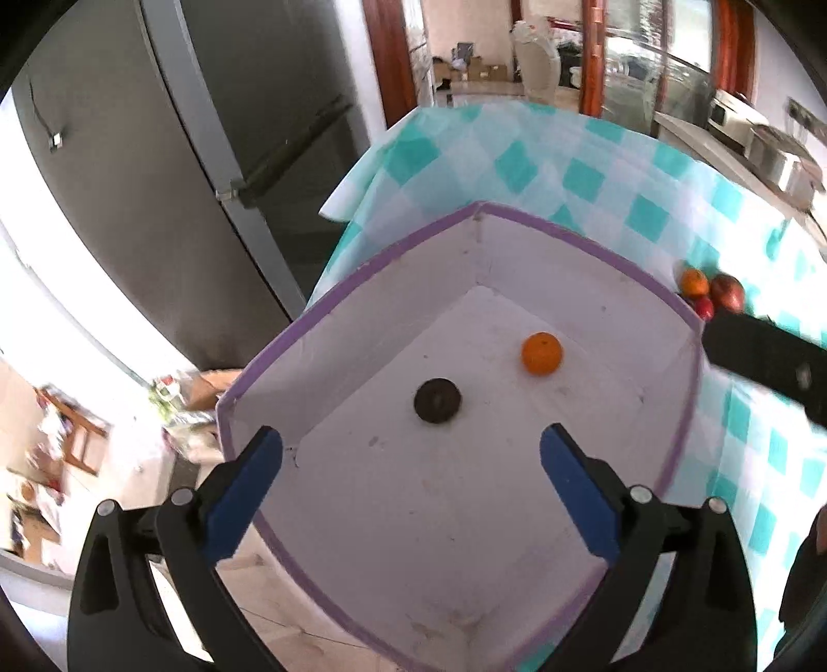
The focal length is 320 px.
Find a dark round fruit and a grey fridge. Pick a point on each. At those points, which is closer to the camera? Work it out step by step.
Dark round fruit: at (437, 401), depth ≈ 27.0 cm
Grey fridge: at (171, 197), depth ≈ 39.4 cm
Compare the depths: 27.0 < 39.4
Answer: dark round fruit
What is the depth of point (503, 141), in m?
0.30
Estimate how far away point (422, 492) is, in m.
0.25
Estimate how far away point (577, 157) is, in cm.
37.3
